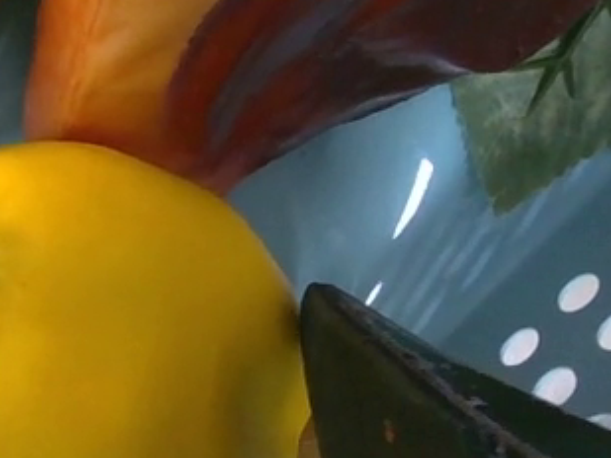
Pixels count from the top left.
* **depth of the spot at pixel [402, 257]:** 0.193 metres
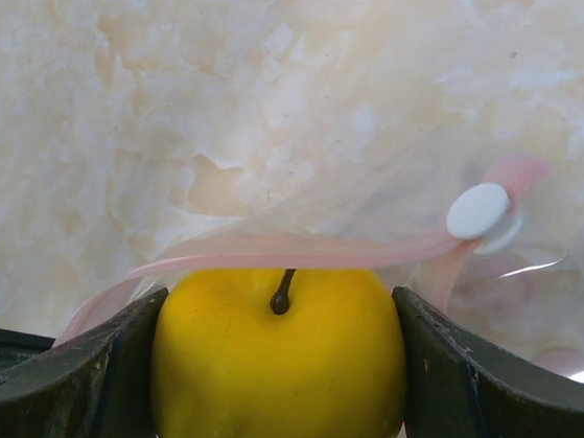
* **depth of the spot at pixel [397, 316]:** 0.135 metres
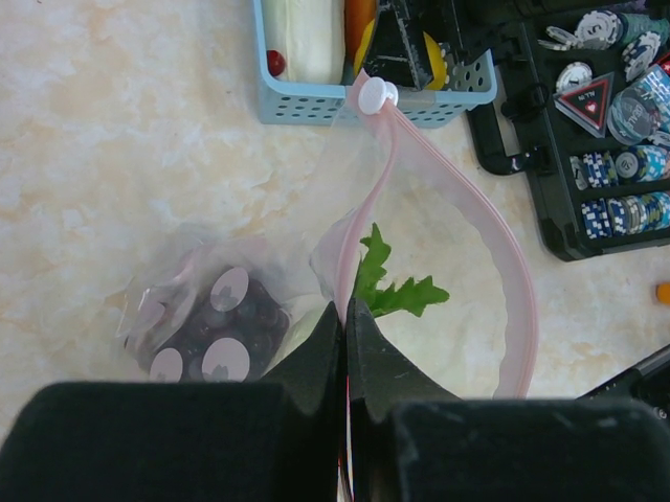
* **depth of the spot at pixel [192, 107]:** 0.405 metres
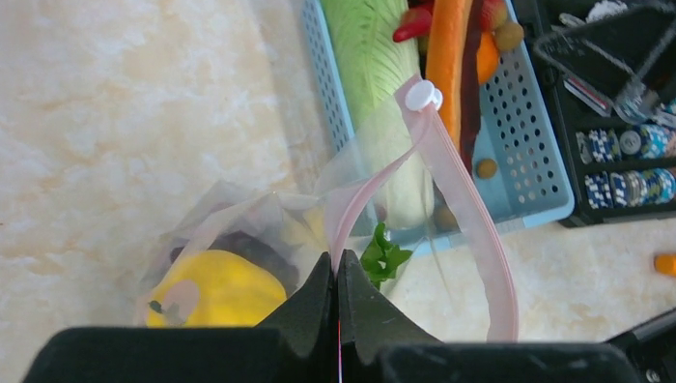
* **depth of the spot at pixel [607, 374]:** 0.031 metres
